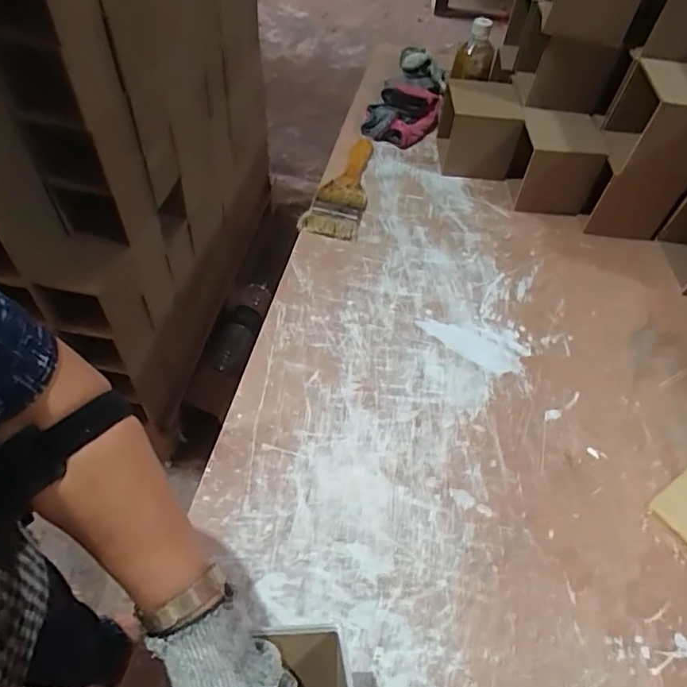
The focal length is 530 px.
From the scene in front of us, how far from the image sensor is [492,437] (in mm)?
583

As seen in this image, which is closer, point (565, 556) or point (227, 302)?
point (565, 556)

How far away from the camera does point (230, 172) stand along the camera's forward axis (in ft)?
4.420

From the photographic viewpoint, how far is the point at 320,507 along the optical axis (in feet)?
1.708

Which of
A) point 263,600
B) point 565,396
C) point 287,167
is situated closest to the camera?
point 263,600

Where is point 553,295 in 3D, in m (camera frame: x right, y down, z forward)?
(0.294, -0.068, 0.728)

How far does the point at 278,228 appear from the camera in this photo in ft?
5.547

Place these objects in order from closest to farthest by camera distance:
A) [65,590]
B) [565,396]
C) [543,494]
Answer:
[543,494] → [565,396] → [65,590]

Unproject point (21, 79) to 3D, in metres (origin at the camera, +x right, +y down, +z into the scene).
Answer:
(-0.419, -0.344, 0.677)

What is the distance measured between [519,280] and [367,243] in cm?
22.2

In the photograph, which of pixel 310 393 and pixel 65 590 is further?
pixel 65 590

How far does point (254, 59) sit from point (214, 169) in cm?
41.3

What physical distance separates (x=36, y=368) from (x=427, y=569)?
374mm

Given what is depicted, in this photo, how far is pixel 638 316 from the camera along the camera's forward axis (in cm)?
71.3

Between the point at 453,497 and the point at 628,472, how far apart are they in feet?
0.663

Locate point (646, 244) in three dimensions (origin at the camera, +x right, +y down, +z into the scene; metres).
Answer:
(0.472, -0.155, 0.808)

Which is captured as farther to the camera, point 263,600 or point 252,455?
point 252,455

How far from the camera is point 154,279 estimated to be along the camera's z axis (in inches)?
40.17

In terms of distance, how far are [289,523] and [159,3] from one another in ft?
2.970

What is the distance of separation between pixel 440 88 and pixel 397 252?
1.453ft

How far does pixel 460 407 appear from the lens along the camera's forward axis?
60.4 cm

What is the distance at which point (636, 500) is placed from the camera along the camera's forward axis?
55.2 centimetres

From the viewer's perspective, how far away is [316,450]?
557 mm
